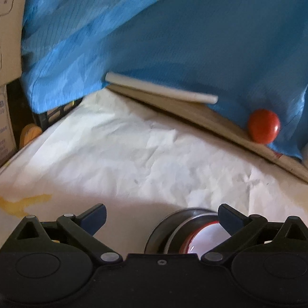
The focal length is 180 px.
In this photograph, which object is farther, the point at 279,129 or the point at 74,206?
the point at 279,129

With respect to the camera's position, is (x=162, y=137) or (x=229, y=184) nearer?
(x=229, y=184)

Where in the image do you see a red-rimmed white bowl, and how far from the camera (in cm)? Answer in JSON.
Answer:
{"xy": [204, 241], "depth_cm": 17.2}

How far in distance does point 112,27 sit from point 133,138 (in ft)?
0.69

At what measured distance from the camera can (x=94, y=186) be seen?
10.35 inches

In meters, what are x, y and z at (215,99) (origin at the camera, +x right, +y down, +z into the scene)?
(0.132, -0.120, 0.358)

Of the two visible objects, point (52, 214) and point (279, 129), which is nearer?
point (52, 214)

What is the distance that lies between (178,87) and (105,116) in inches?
6.62

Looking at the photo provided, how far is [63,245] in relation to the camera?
0.199 feet

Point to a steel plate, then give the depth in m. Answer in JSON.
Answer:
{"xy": [163, 225], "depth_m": 0.218}

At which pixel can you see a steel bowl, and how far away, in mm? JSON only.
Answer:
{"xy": [182, 231], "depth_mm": 188}

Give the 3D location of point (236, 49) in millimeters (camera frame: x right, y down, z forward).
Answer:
(156, -206, 277)

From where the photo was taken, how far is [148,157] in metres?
0.33

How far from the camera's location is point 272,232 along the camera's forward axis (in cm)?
7.6

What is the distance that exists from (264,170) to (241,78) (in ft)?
0.72

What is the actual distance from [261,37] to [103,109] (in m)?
0.37

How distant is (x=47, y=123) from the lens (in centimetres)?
30.6

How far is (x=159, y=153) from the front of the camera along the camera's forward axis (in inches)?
13.45

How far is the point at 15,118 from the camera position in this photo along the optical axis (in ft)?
0.80

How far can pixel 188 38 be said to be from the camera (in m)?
0.29
